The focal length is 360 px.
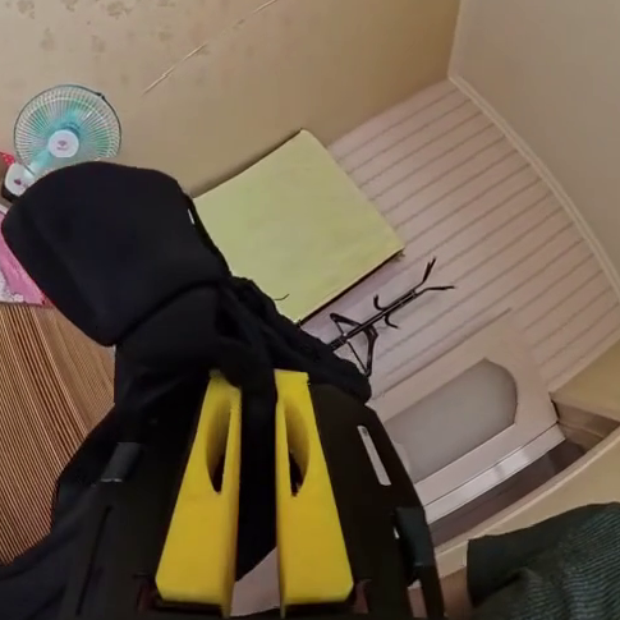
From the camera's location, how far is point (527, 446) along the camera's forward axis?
6.776 feet

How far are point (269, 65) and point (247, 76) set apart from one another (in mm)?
130

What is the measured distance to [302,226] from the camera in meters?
2.153

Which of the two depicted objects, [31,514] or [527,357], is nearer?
[31,514]

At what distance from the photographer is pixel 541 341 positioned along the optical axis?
2.126 metres

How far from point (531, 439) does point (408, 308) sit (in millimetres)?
1184

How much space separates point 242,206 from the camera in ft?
7.185

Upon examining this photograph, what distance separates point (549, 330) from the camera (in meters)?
2.133

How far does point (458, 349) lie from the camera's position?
2.173 metres

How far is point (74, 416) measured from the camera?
29.50 inches

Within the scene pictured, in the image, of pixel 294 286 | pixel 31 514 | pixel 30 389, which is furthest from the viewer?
pixel 294 286

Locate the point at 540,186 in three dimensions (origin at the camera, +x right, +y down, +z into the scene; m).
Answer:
(1.710, -0.969, 2.367)

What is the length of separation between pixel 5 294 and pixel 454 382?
226.8 cm

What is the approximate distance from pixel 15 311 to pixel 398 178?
2.367 metres

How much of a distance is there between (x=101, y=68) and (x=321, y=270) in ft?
4.941

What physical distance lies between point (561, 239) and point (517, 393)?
114.5 cm

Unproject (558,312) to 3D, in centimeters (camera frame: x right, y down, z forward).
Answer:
(166.9, -4.7, 215.1)

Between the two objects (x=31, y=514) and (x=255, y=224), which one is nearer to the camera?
(x=31, y=514)

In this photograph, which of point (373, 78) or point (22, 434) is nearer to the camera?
point (22, 434)

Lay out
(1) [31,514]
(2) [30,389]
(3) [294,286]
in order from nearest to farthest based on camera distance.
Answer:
1. (1) [31,514]
2. (2) [30,389]
3. (3) [294,286]

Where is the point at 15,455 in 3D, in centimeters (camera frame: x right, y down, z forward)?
(-59.5, 27.5, 53.2)

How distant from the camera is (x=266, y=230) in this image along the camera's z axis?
215.2cm

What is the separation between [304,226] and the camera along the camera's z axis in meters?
2.152
